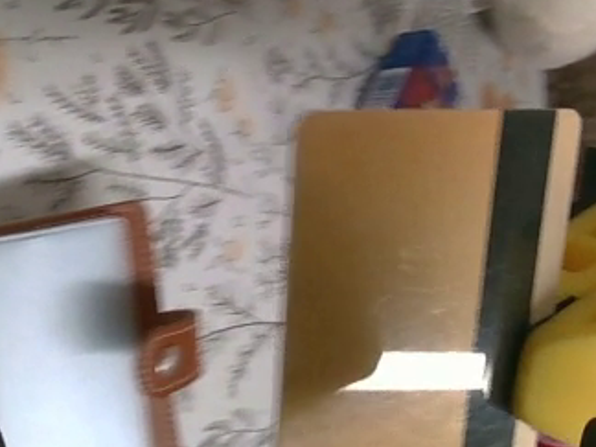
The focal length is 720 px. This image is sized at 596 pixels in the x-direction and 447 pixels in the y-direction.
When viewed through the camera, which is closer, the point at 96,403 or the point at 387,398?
the point at 387,398

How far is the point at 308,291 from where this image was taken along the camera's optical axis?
0.093 m

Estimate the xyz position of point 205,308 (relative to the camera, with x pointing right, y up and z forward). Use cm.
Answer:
(-3.9, -3.5, 30.0)

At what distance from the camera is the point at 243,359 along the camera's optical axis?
0.321 m

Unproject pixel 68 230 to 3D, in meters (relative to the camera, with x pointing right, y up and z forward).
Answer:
(-0.071, -0.002, 0.220)

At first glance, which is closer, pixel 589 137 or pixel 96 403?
pixel 96 403

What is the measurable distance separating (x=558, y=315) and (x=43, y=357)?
0.156 metres

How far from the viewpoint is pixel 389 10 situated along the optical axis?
0.423 meters

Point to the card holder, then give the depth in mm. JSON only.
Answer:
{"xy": [35, 357], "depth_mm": 214}

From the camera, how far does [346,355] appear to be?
0.323ft

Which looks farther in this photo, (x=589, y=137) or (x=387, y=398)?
(x=589, y=137)

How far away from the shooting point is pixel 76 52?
24.5cm

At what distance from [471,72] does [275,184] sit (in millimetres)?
251

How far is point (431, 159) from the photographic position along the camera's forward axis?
9.8 cm

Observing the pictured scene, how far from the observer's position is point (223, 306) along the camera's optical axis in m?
0.310

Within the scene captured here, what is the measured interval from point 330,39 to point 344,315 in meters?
0.298

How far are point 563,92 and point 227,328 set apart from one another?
511 mm

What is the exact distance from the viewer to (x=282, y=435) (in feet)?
0.316
